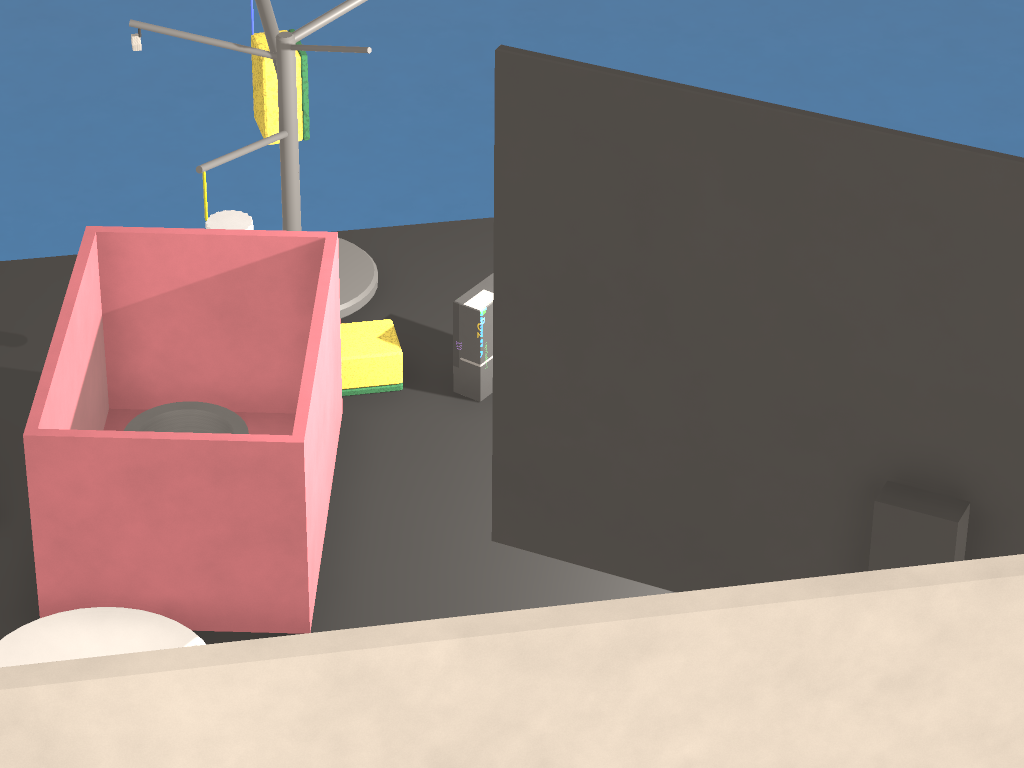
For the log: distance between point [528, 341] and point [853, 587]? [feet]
1 foot
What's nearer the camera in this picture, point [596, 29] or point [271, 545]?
point [271, 545]
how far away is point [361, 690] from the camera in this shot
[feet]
6 feet
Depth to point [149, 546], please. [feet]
7 feet
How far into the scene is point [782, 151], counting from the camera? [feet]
6 feet
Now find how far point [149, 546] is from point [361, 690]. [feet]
2 feet
